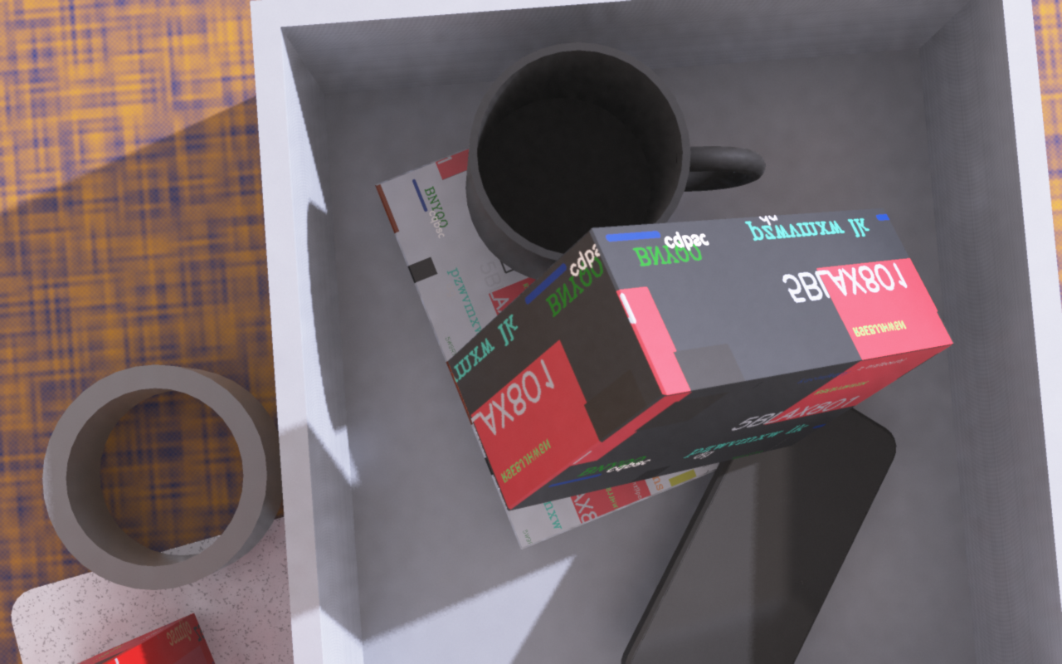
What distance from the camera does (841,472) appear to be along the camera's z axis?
631 mm

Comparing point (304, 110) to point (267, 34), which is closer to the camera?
point (267, 34)

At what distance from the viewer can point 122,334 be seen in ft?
2.197

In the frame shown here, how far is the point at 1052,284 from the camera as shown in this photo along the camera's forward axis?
0.548 meters

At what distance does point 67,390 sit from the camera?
668mm

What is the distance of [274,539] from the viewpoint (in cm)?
66.2

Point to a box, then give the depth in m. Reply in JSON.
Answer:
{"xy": [691, 348], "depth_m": 0.463}

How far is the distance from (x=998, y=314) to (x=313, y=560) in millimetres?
292

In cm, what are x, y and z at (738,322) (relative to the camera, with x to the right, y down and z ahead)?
(7.0, -0.3, 48.2)

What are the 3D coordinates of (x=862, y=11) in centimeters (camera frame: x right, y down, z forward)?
(13.7, -13.3, 59.7)

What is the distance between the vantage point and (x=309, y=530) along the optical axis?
0.543 m

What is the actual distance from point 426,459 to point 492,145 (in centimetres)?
14.8

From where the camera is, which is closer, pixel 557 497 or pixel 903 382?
pixel 557 497

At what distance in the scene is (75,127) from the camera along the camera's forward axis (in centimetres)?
67.5

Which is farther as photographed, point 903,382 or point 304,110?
point 903,382

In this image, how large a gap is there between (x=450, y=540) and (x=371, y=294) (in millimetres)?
119

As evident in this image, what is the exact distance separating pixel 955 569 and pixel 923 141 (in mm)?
198

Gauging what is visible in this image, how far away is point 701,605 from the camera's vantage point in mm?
612
